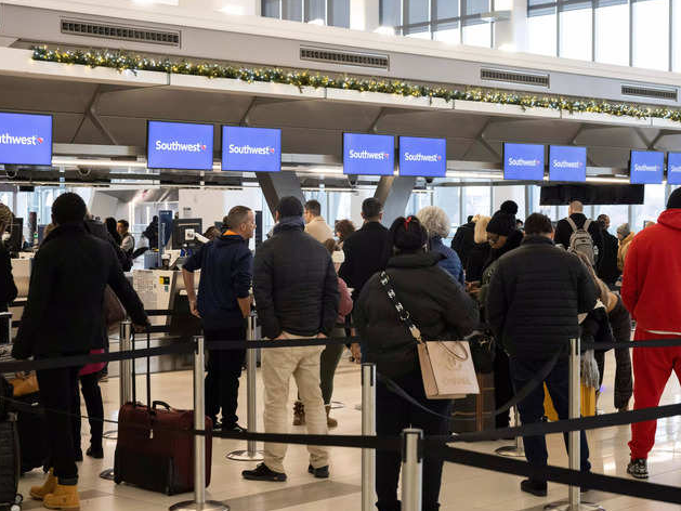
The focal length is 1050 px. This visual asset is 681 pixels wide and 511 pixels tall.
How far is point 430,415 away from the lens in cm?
483

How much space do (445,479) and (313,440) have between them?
2.45 meters

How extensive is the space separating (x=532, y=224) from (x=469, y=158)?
1106 cm

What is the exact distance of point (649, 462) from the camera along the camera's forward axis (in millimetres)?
6679

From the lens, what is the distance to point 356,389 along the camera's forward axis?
9.78m

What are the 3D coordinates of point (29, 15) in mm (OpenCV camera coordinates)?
(-3037, -2344, 10298)

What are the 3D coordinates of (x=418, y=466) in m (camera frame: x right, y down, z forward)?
(0.25, 0.66, 3.30)

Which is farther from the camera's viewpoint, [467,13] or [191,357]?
[467,13]

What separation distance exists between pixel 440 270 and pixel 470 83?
9.38 m

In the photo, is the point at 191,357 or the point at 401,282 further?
the point at 191,357

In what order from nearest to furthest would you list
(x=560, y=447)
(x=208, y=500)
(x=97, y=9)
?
(x=208, y=500), (x=560, y=447), (x=97, y=9)

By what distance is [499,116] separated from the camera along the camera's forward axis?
1460cm

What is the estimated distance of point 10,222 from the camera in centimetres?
686

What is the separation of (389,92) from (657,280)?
22.6 ft

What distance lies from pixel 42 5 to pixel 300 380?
5932 mm

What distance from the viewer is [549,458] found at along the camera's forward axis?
6840 mm

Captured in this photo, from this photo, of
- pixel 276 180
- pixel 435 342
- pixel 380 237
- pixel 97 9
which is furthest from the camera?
pixel 276 180

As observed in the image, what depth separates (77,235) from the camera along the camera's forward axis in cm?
547

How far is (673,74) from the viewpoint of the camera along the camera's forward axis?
16.9 m

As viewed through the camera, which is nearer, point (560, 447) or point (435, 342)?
point (435, 342)

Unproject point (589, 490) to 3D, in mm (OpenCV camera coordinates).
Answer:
(1413, 1336, 5926)

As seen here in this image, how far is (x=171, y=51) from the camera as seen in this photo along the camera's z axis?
1129cm

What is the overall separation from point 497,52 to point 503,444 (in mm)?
8302
